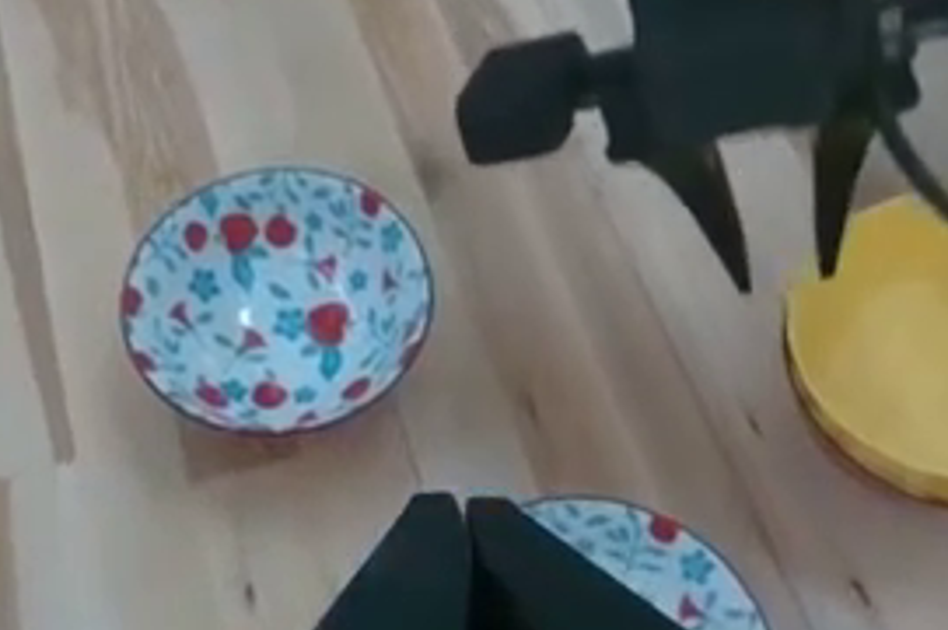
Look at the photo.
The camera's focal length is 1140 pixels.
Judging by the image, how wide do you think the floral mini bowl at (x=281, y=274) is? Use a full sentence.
The breadth of the floral mini bowl at (x=281, y=274) is about 12.2 cm.
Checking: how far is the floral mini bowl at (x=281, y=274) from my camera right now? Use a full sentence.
In this image, the depth of the floral mini bowl at (x=281, y=274) is roughly 49.1 cm.
